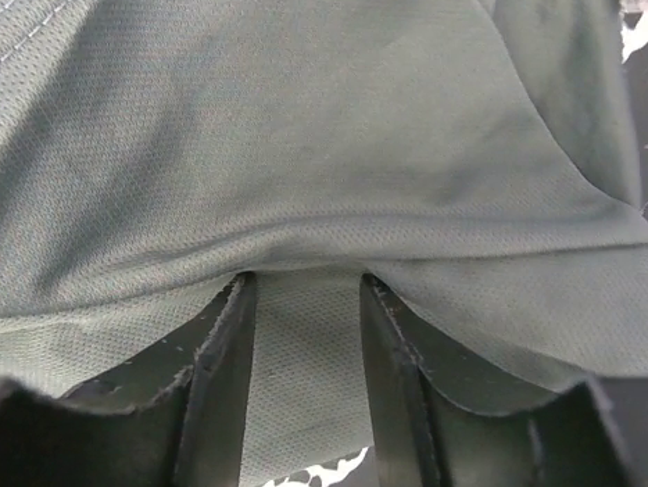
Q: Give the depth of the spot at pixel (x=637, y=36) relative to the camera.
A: 150 millimeters
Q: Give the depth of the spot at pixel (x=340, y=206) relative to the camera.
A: 145 millimeters
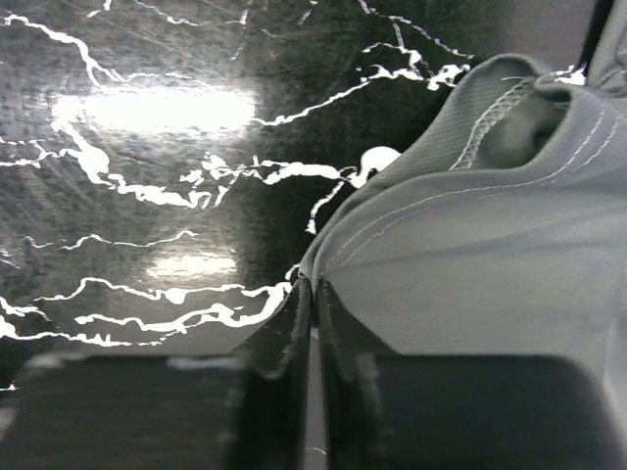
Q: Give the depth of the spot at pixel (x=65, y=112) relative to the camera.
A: 122 millimeters
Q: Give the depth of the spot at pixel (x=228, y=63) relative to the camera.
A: 121 millimeters
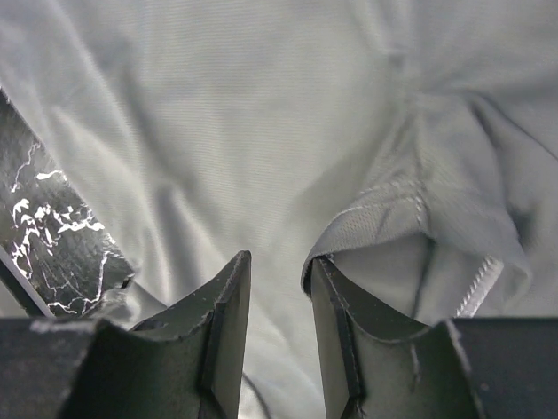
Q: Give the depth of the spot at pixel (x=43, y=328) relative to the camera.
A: 34 millimeters
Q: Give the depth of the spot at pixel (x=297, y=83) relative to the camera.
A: 156 millimeters
